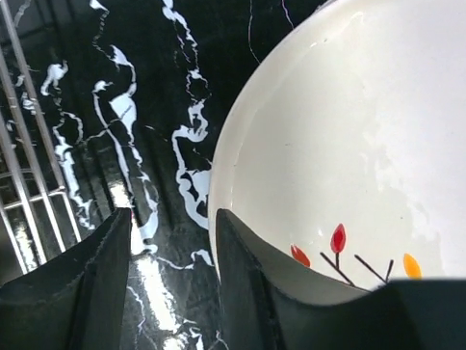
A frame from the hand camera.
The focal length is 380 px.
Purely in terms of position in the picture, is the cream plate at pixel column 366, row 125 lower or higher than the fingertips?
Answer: Higher.
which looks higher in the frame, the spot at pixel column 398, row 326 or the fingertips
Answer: The fingertips.
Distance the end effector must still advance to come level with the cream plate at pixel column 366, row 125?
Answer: ~4.9 centimetres.
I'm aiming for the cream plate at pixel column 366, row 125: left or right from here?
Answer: Right.
